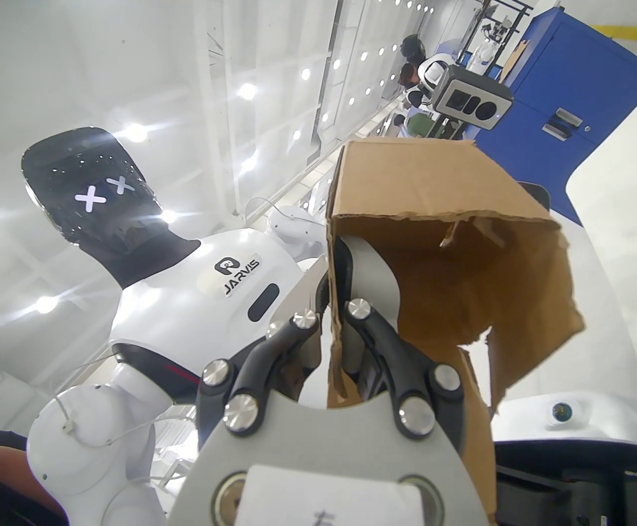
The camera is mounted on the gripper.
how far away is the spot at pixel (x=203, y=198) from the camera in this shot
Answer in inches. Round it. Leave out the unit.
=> 150
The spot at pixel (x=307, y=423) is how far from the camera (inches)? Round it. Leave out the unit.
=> 2
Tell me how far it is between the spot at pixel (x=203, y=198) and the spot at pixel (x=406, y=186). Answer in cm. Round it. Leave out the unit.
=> 432
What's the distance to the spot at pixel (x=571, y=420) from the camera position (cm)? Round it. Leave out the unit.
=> 55
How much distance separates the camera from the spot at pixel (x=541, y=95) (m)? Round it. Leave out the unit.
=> 0.87
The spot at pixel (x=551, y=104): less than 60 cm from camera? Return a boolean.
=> false
